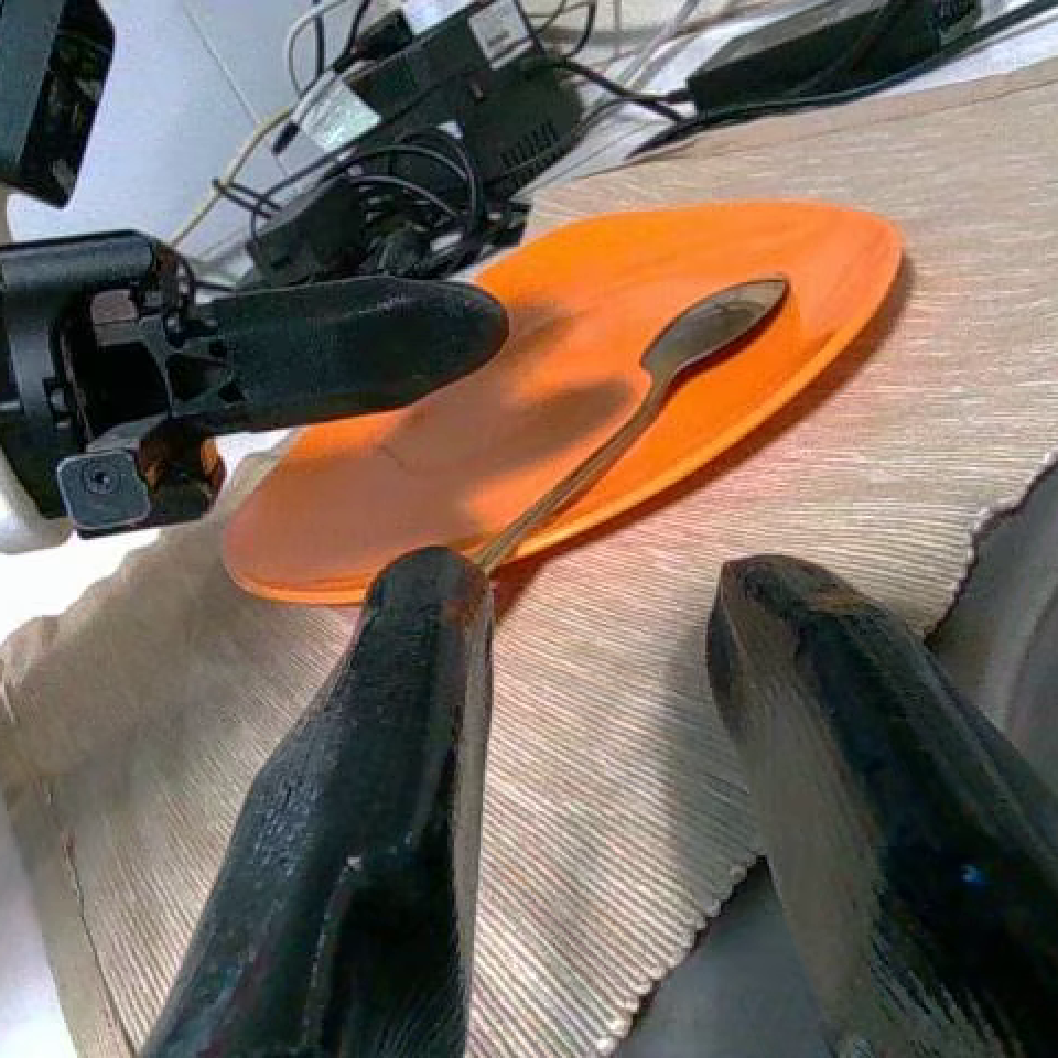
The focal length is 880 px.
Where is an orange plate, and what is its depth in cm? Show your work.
Pixel: (435, 472)
Endpoints: (238, 581), (855, 211)
Apparent span = sqrt((855 - 238)**2 + (581 - 211)**2) = 719 px
Actual span ~ 23.4 cm
Distance = focal length * actual span / apparent span = 880 * 23.4 / 719 = 28.6 cm
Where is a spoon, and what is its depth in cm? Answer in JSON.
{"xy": [728, 314], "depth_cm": 27.5}
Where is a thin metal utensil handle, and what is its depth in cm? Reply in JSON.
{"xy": [499, 549], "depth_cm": 22.5}
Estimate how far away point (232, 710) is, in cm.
25.5
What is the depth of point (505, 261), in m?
0.422
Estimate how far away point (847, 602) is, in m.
0.085
